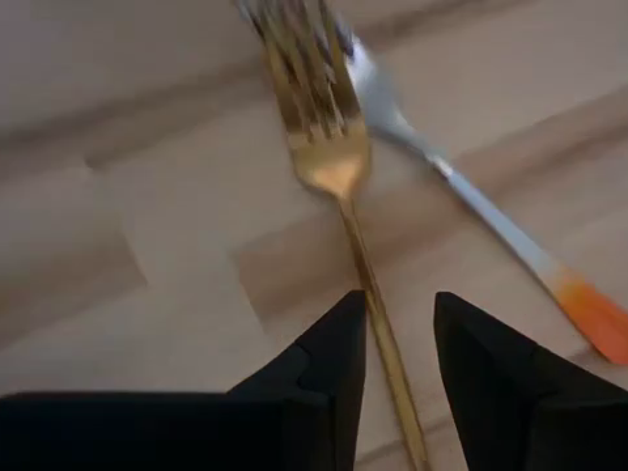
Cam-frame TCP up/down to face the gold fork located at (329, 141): up
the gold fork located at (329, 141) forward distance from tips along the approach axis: 6 cm
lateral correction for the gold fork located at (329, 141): left
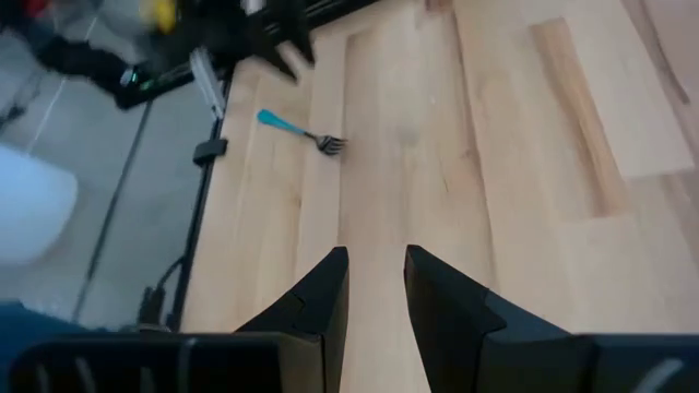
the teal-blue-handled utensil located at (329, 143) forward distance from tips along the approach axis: 29 cm
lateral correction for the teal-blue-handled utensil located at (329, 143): left
